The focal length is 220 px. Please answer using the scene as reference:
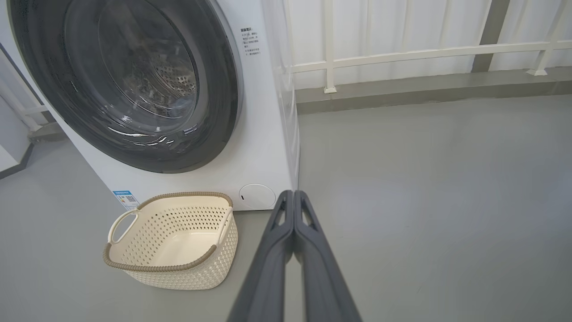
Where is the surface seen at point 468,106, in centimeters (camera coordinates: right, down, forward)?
(89.3, -26.0, 103.8)

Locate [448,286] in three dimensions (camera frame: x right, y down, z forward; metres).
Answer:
(0.331, 0.257, 0.429)

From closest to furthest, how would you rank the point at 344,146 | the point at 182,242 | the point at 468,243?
the point at 468,243
the point at 182,242
the point at 344,146

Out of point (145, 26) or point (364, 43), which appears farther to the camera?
point (364, 43)

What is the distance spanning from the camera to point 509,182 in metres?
0.617

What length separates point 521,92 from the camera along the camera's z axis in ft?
3.365

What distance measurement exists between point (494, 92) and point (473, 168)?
0.700m

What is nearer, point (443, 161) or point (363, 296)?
point (363, 296)

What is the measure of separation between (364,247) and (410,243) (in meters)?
0.110

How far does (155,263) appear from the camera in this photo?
1.934ft

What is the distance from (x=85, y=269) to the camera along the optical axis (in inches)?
23.73

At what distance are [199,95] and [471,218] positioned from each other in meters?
0.716

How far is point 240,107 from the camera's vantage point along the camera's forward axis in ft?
1.470

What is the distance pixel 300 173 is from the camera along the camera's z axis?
807mm

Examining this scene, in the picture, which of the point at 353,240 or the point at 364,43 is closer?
the point at 353,240

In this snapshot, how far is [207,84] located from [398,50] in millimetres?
1126

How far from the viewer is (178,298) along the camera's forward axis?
1.638ft

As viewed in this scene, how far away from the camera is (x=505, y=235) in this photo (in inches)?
19.32

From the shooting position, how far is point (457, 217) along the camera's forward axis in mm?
558

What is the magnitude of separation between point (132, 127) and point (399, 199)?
740mm

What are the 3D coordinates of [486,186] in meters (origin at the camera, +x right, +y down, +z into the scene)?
(0.590, 0.078, 0.622)

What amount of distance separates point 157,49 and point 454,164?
0.913m

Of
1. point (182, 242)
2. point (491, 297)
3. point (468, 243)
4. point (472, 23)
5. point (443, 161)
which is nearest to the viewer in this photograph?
point (491, 297)
